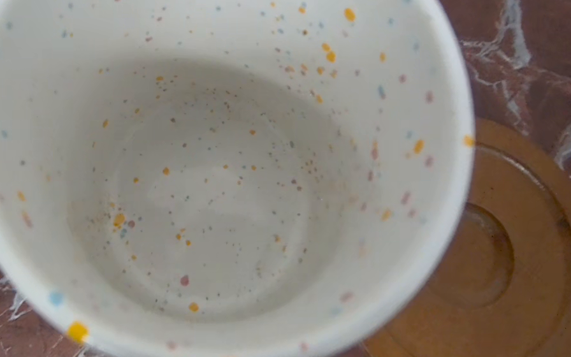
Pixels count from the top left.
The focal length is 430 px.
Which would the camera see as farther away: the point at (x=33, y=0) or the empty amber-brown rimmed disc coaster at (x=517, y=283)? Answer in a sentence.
My answer is the empty amber-brown rimmed disc coaster at (x=517, y=283).
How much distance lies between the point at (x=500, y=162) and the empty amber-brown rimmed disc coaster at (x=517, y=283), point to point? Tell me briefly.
About 0.047 m.
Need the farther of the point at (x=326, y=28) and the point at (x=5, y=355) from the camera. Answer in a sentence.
That's the point at (x=5, y=355).
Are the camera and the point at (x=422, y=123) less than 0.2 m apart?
yes
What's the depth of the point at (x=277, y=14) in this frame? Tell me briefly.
0.111 m, roughly.
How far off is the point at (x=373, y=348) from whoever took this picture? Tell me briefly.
Somewhere near 0.185 m.
